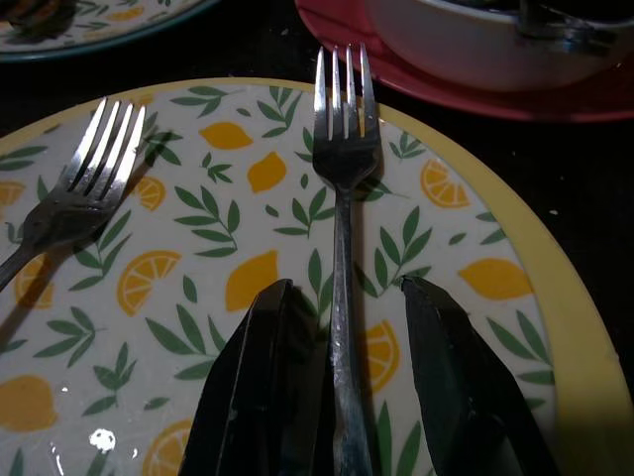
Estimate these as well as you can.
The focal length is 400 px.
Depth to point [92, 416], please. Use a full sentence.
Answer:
Point [92, 416] lies at roughly 10.0 cm from the camera.
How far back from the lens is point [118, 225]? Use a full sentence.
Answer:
Along the camera's viewing axis, point [118, 225] is 12.5 cm out.
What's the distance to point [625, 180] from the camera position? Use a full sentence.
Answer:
Along the camera's viewing axis, point [625, 180] is 15.0 cm out.
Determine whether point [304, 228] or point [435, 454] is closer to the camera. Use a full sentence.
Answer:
Looking at point [304, 228] and point [435, 454], the camera sits closer to point [435, 454].
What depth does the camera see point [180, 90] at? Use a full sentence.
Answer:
Point [180, 90] appears at a camera distance of 16.0 cm.
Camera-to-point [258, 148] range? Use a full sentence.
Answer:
Measured from the camera, point [258, 148] is 14.7 cm away.
